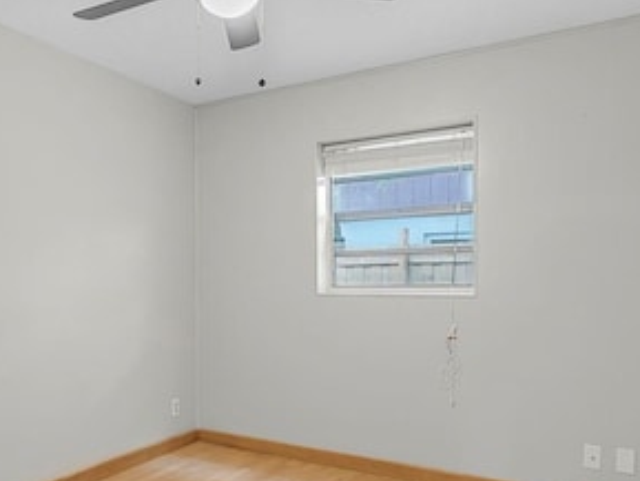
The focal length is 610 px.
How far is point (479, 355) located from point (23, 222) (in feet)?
8.15

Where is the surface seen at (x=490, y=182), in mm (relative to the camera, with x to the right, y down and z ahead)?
(851, -291, 3499)

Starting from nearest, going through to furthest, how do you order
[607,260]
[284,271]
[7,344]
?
[7,344] → [607,260] → [284,271]

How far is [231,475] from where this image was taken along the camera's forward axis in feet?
11.3

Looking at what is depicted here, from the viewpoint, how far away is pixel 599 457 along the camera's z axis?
3206 mm

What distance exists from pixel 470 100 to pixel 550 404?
1.62 metres

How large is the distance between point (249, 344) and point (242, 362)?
0.44ft

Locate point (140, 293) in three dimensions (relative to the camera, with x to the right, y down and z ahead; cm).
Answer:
(-114, 34, 370)

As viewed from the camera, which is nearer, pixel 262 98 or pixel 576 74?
pixel 576 74

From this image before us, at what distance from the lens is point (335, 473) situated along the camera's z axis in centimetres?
361

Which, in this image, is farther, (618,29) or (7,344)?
(618,29)

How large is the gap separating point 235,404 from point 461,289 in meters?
1.63

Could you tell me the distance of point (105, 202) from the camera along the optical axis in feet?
11.3

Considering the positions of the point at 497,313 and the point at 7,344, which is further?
the point at 497,313

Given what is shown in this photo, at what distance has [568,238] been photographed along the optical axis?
3.33m

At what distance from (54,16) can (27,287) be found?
1.32 m

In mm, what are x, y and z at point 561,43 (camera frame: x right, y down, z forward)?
(1142, -963, 3409)

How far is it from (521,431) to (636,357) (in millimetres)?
629

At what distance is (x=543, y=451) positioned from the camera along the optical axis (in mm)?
3300

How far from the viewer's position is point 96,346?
130 inches

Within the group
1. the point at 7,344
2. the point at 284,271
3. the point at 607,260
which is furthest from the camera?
the point at 284,271

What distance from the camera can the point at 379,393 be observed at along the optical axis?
12.0ft

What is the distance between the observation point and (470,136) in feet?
11.8
